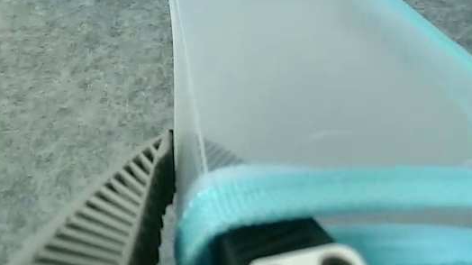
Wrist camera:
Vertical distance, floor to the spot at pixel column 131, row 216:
4 inches.
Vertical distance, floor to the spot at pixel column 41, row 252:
4 inches.
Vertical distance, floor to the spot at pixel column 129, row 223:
4 inches.
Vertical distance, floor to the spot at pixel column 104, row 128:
0 inches.
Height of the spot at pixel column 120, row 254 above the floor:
4 inches.
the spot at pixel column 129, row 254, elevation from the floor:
4 inches.
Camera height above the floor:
8 inches.
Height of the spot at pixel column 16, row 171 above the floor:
0 inches.
